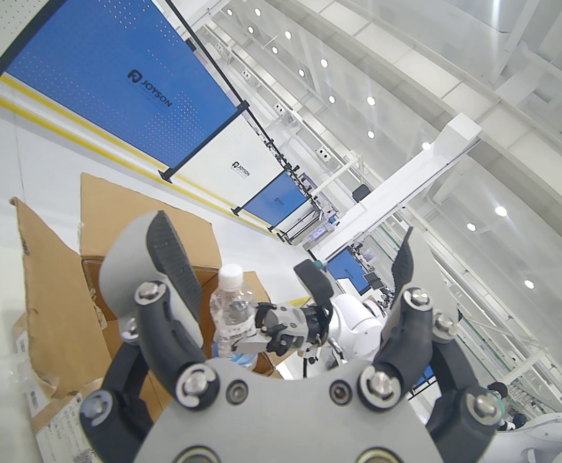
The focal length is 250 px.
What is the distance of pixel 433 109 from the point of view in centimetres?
711.5

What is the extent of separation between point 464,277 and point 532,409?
4.887m

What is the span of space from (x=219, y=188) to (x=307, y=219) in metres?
2.767

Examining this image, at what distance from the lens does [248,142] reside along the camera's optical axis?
9.532ft

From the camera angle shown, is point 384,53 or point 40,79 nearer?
point 40,79

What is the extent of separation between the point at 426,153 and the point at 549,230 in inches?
156.86

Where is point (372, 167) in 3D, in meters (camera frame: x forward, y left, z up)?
(9.528, -3.630, 2.536)

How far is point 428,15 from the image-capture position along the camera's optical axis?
596.4 cm

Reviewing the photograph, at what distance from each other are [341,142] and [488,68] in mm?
5217

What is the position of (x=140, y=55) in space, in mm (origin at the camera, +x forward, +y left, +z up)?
(1662, 1008, 1249)

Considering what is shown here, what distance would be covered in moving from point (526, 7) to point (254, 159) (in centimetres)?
675.1

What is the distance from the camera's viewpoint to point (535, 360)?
268.38 inches

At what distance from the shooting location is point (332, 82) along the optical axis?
9485 millimetres

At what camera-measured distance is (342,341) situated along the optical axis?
429 mm

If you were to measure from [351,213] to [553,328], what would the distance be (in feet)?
26.218

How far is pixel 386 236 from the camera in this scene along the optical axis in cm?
956.5

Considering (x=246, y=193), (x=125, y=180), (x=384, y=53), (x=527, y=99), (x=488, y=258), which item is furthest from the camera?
(x=488, y=258)

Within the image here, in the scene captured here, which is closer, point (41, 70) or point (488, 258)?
point (41, 70)

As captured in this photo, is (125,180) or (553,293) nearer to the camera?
(125,180)

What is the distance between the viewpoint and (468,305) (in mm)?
8884

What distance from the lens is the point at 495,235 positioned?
7.958 meters

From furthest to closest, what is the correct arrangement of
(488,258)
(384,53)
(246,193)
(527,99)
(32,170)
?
(488,258)
(384,53)
(527,99)
(246,193)
(32,170)

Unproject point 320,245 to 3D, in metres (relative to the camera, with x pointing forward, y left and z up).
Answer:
(7.661, -1.234, -0.430)
